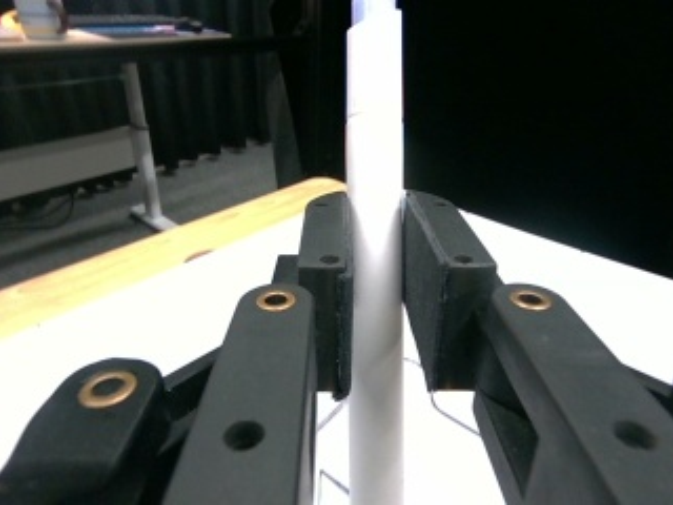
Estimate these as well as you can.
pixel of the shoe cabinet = not in the image
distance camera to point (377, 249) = 9 cm
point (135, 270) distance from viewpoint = 42 cm
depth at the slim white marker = 9 cm
